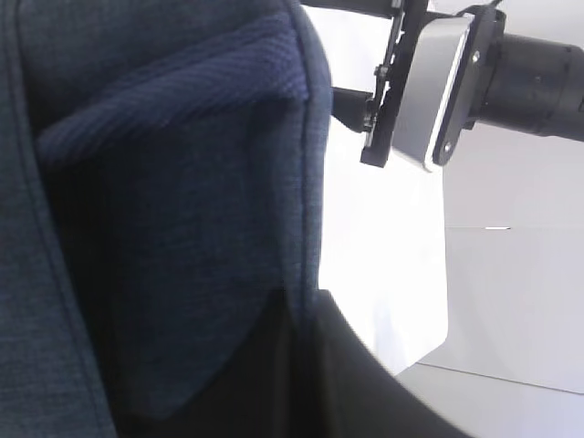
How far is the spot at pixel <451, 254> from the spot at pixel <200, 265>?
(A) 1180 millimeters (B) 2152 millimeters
(A)
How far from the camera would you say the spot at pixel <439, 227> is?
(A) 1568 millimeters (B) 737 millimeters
(B)
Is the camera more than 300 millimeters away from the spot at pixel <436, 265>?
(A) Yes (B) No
(A)
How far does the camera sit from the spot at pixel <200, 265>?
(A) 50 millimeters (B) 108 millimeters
(B)
